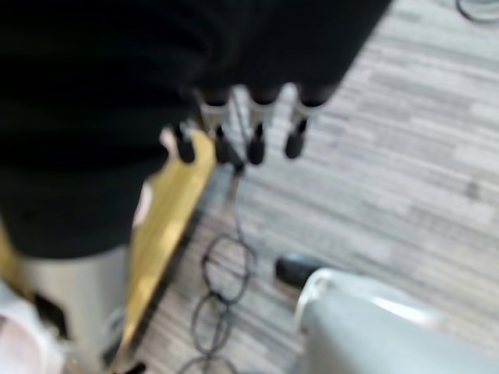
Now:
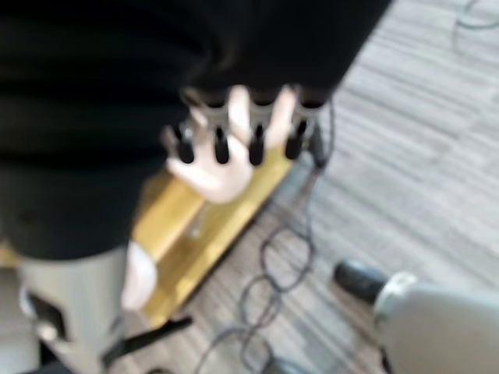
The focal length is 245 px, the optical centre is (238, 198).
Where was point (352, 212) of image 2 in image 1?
[277, 207]
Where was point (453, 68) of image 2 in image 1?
hidden
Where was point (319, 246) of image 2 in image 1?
[256, 247]
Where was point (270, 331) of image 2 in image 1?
[229, 348]
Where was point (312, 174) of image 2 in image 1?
[234, 178]
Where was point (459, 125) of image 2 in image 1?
[347, 108]
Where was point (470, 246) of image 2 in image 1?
[381, 213]
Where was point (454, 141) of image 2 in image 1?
[346, 123]
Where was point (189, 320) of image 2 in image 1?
[143, 366]
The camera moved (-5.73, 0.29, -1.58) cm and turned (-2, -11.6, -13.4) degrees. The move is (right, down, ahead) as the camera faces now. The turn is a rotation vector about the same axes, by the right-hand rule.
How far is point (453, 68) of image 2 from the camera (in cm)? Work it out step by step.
Same point in image 1: hidden, so can't triangulate
Estimated depth ~ 53.5 cm
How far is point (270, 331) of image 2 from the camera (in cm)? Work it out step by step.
Same point in image 1: (229, 348)
Lens distortion: small
With the camera's turn undone = (229, 348) rotated by (2, 11.6, 13.4) degrees = (245, 336)
Disparity in x = 245 - 270 = -25 px
Pixels from centre = 245 - 238 = 7 px
Depth = (focal length * move right - pixels from centre * move ahead) / disparity = (245 * (-5.73) - 7 * (-1.58)) / (-25) = (-1403.85 - (-11.06)) / (-25) = -1392.79 / (-25) = 55.7 cm
